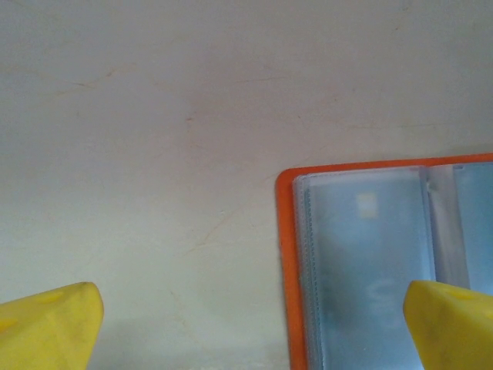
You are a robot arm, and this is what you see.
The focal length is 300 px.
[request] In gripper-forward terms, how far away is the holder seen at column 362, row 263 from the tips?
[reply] It's 4.2 cm.
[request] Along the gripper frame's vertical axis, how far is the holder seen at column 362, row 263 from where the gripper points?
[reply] Move 2.2 cm down.
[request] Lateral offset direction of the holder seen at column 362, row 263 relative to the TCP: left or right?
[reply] The answer is right.
